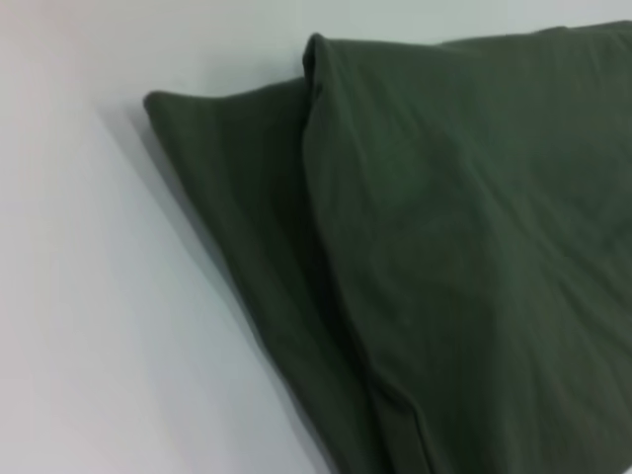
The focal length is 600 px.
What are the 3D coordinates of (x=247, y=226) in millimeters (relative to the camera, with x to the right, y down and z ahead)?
(-25, -6, 238)

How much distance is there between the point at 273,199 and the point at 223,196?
0.021 metres

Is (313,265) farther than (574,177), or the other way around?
(574,177)

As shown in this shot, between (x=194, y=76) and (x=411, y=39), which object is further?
(x=411, y=39)

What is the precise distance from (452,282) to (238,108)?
0.385 ft

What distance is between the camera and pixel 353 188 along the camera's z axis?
9.94 inches

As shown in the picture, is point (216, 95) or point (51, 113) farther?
point (216, 95)

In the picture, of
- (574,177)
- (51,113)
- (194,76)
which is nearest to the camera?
(51,113)

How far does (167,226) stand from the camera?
226mm

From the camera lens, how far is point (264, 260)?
23.5 cm

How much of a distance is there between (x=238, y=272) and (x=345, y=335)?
4.9 centimetres

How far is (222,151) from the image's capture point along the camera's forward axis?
0.811ft

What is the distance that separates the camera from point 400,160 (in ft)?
0.893

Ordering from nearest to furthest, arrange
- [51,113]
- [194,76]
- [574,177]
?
[51,113], [194,76], [574,177]

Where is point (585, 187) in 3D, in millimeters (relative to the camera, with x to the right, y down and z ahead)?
(152, -30, 336)

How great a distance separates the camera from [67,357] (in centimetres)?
19.1

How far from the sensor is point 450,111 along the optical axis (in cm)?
30.6

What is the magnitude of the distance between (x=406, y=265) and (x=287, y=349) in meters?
0.061

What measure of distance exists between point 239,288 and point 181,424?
54mm

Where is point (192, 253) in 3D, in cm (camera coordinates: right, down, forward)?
(-4.4, 0.4, 22.6)

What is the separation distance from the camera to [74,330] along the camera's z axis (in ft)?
0.642

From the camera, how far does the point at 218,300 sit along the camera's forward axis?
0.730ft

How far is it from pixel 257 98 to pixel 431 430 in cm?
15.6
